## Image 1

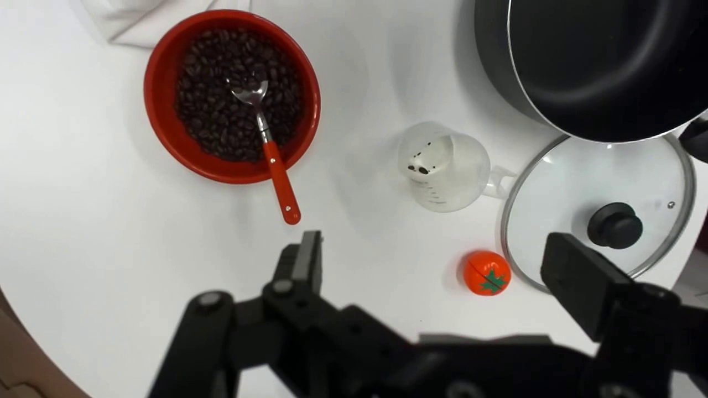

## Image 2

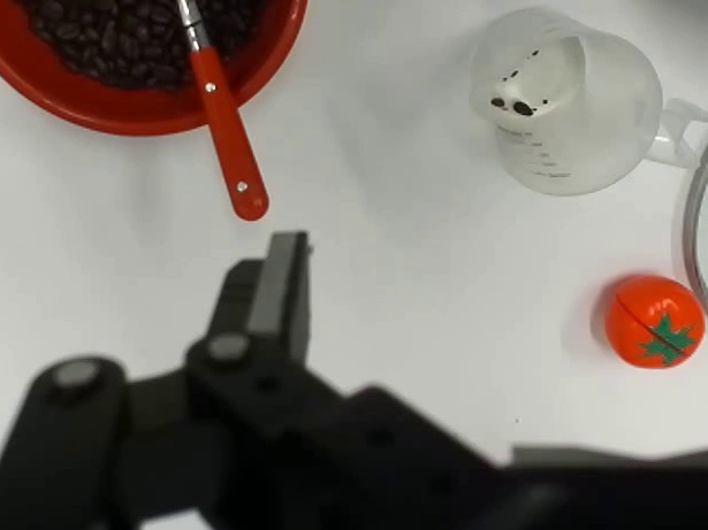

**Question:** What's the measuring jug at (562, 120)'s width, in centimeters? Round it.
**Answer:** 8

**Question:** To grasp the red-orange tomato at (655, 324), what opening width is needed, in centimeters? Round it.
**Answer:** 6

